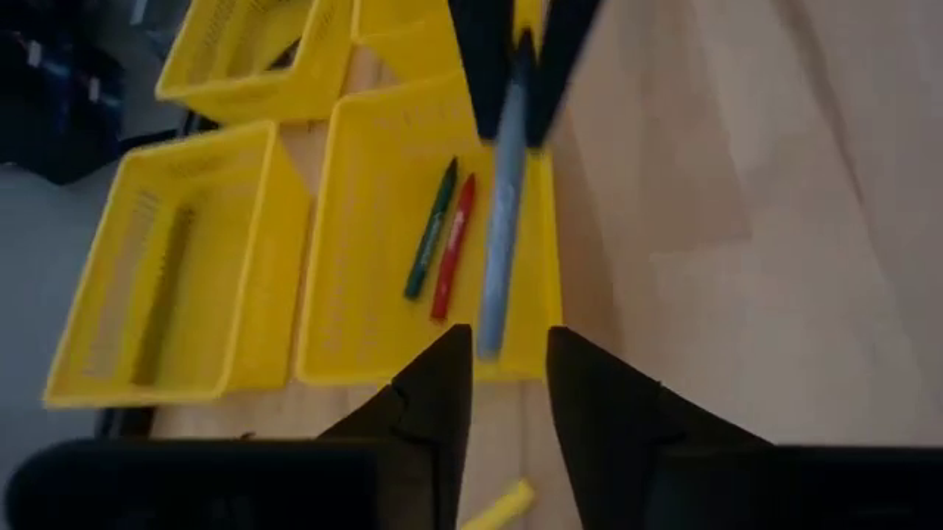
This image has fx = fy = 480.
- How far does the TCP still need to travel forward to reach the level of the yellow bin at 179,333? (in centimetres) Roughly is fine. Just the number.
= 17
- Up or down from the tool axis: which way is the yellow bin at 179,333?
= down
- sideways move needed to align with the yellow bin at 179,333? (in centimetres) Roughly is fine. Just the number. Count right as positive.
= -19
